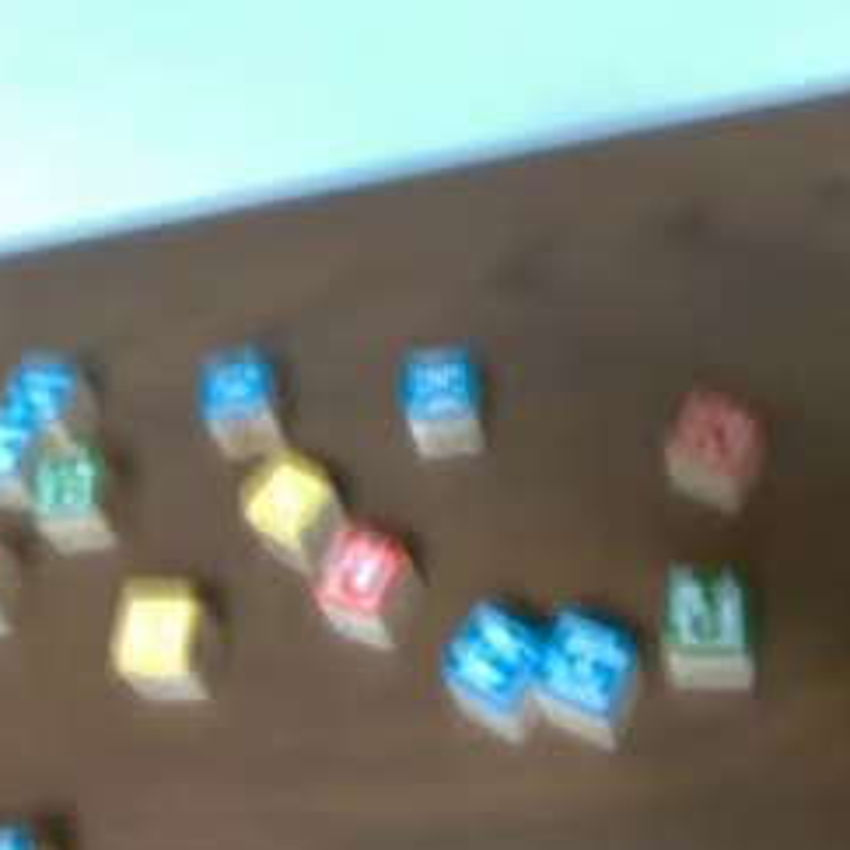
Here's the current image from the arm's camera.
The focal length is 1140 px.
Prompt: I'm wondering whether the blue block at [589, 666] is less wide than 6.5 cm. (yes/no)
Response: Yes.

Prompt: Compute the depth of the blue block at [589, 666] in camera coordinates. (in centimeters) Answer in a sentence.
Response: It's about 41.4 cm away.

